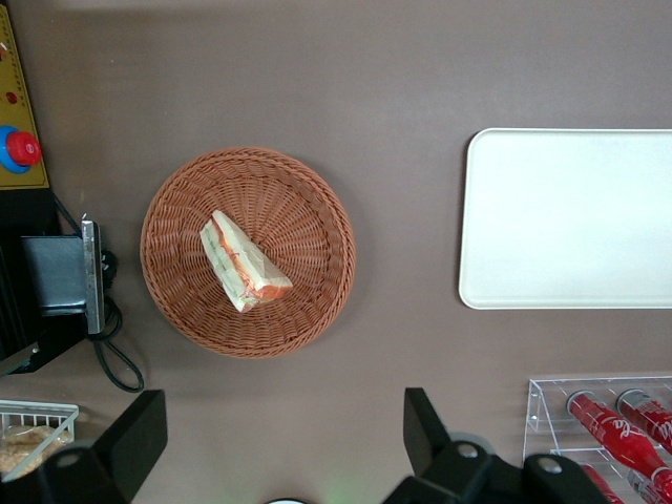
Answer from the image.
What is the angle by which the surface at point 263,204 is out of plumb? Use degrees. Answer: 88 deg.
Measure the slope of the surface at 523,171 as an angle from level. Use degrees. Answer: 0 deg.
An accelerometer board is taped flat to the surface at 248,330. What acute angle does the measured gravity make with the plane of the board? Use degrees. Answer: 46 deg.
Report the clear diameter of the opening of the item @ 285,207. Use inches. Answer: 10.8 inches.
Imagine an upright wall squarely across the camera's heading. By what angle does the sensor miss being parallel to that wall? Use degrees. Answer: 79 deg.
